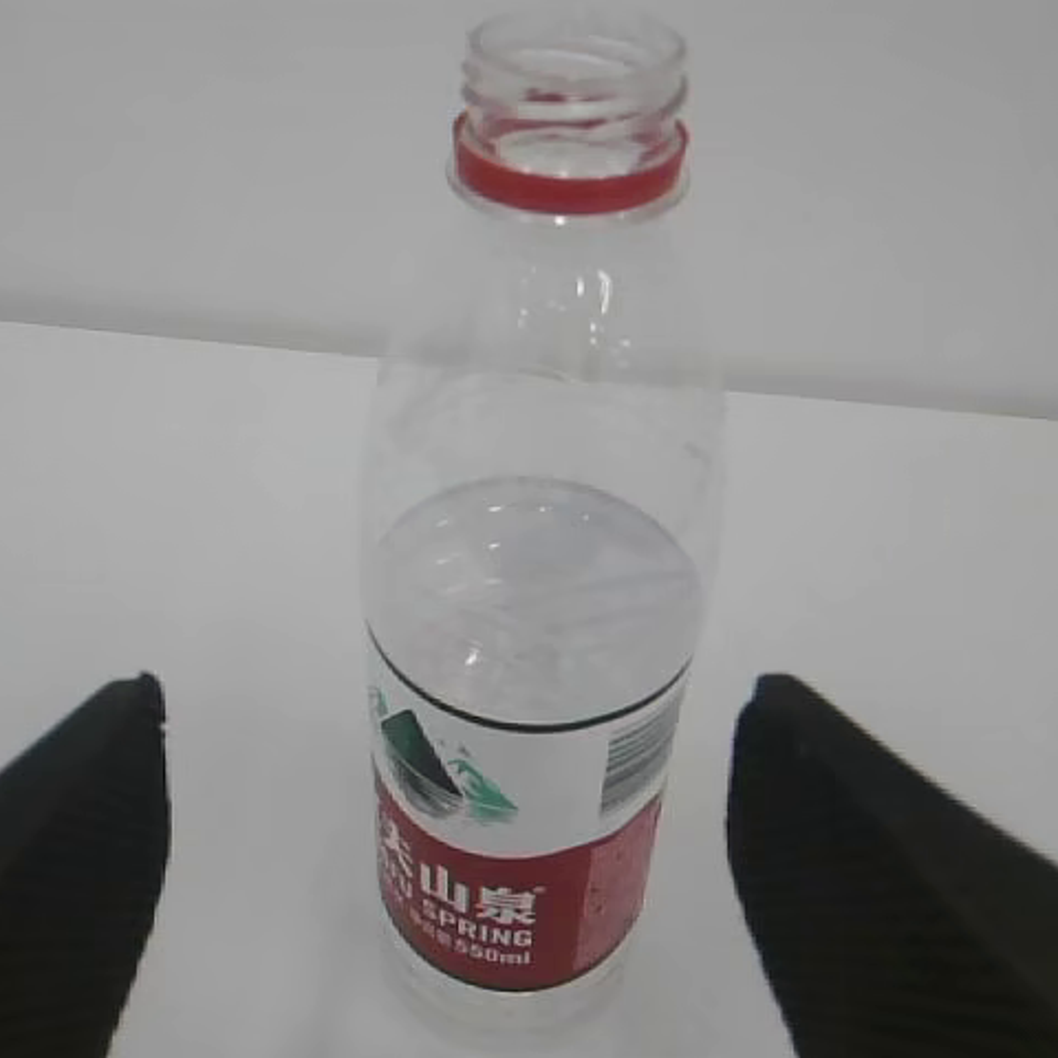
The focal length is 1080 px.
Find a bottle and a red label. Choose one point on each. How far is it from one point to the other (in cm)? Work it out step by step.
Bottle: at (543, 461), depth ≈ 16.8 cm
Red label: at (527, 924), depth ≈ 21.9 cm
Difference across the image ≈ 9.2 cm
Depth difference = 21.9 − 16.8 = 5.1 cm
Straight-line distance = √(difference across the image² + depth difference²) = √(9.2² + 5.1²) = 10.5 cm
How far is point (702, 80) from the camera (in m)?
0.405
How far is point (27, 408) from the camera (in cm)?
46.4
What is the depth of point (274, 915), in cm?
28.5
